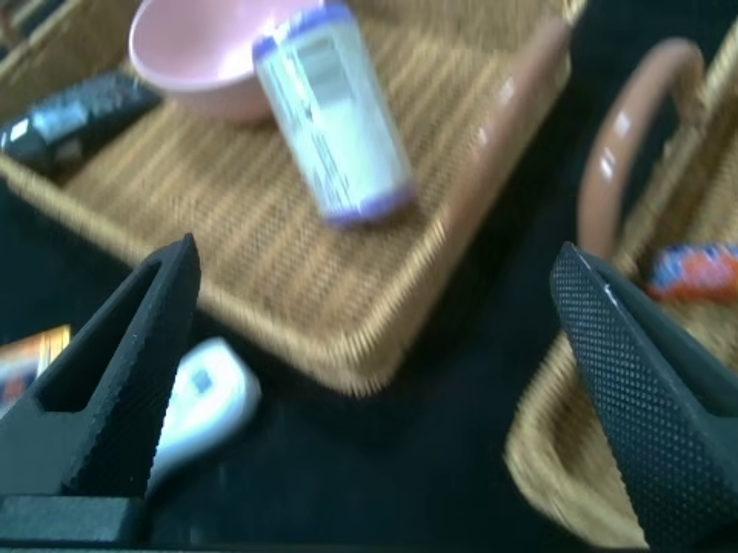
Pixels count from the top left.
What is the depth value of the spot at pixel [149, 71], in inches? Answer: 13.5
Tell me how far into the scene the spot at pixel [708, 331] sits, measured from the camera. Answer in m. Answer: 0.275
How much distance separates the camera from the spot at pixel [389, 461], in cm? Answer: 27.3
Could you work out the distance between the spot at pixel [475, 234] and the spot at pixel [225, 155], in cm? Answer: 20.1
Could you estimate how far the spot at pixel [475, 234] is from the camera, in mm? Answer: 329
